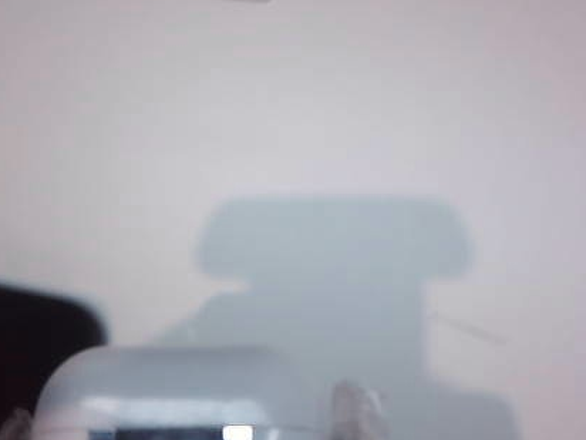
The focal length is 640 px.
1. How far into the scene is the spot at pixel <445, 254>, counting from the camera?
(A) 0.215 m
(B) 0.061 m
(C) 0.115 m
(A)
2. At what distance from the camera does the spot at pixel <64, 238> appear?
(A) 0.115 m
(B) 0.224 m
(B)
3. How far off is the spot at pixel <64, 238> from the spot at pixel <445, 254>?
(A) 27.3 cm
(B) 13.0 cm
(B)
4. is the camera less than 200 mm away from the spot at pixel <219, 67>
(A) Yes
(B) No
(B)
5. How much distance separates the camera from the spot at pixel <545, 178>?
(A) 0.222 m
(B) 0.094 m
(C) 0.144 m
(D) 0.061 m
(A)
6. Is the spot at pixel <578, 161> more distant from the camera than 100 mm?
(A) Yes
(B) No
(A)
